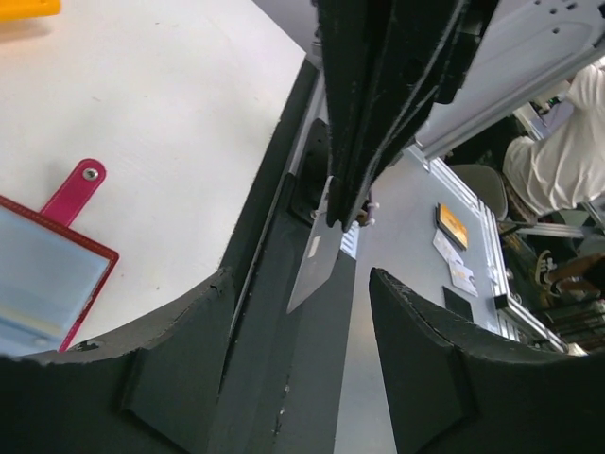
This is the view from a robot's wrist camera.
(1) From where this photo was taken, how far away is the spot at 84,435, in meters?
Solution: 0.053 m.
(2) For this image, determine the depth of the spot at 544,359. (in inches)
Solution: 1.6 in.
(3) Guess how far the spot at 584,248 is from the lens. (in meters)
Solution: 3.306 m.
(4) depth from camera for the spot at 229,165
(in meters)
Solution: 0.415 m.
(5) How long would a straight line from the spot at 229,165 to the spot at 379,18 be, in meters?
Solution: 0.306 m.
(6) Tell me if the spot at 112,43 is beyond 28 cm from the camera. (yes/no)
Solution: Yes.
